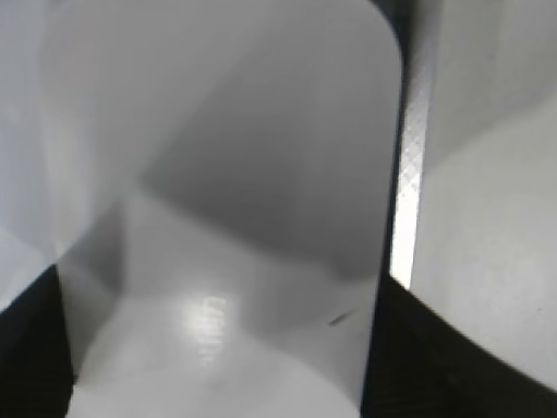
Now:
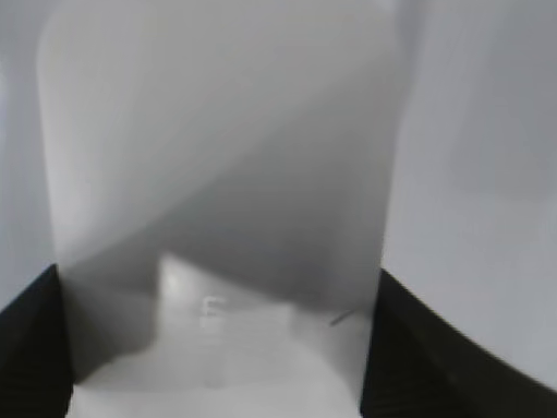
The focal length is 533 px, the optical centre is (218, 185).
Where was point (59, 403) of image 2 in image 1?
on the gripper
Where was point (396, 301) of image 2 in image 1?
on the gripper
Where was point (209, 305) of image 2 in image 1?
moved
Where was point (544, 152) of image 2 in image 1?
out of view
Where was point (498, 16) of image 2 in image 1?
out of view
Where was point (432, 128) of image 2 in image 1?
out of view
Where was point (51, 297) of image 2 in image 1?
on the gripper
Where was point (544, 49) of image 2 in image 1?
out of view
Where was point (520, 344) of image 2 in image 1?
out of view
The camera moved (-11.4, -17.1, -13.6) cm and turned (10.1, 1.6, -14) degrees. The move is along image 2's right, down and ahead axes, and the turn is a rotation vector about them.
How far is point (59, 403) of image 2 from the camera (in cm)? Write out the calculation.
Match in image 1: it moves with the camera, so can't triangulate
Estimated depth ≈ 10.1 cm
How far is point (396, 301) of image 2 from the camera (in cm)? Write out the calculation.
Match in image 1: it moves with the camera, so can't triangulate
Estimated depth ≈ 9.7 cm
